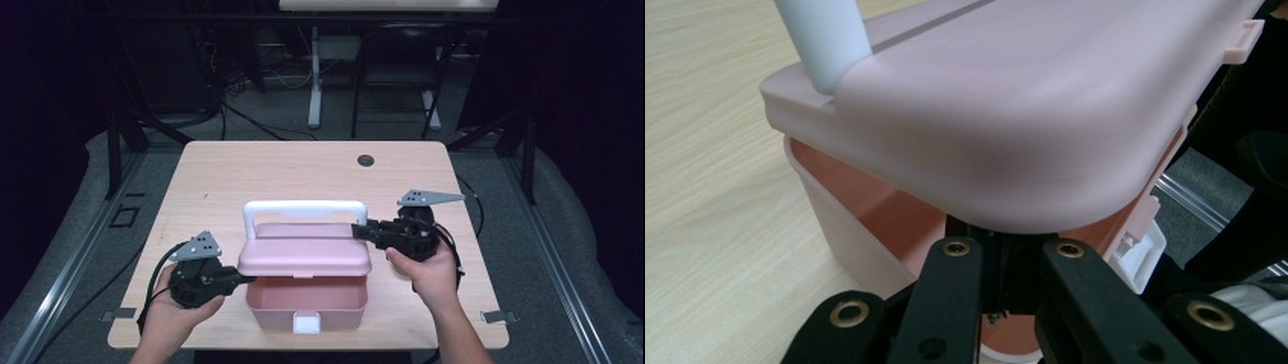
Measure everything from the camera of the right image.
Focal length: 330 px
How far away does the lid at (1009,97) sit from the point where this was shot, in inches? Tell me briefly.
In camera coordinates, the lid at (1009,97) has a depth of 2.6 in.
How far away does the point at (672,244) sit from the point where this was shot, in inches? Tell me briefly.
In camera coordinates, the point at (672,244) has a depth of 9.3 in.
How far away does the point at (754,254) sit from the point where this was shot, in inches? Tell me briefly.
In camera coordinates, the point at (754,254) has a depth of 9.6 in.
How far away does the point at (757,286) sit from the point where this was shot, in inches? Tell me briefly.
In camera coordinates, the point at (757,286) has a depth of 9.1 in.
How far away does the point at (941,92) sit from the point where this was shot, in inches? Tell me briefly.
In camera coordinates, the point at (941,92) has a depth of 2.8 in.
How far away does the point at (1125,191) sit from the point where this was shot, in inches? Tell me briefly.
In camera coordinates, the point at (1125,191) has a depth of 2.9 in.
